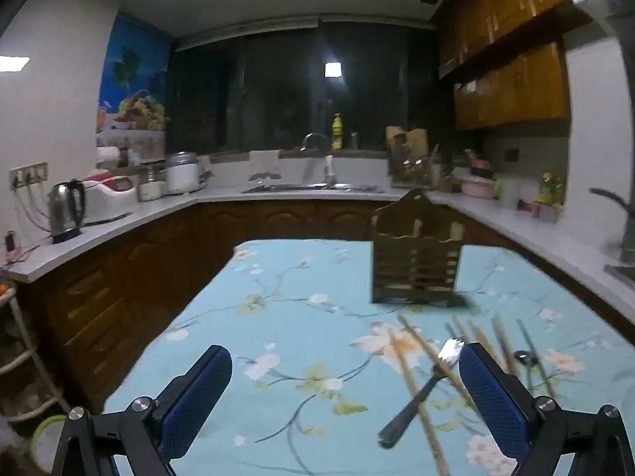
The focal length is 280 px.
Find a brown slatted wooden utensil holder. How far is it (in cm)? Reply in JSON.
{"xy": [417, 242], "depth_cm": 41.3}
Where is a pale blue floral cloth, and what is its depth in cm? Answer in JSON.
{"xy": [286, 468], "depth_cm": 18.0}
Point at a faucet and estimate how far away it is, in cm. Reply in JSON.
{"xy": [330, 178], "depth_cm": 178.5}
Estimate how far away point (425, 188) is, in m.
1.77
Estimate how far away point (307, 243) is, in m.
0.74
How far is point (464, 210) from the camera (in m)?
1.19
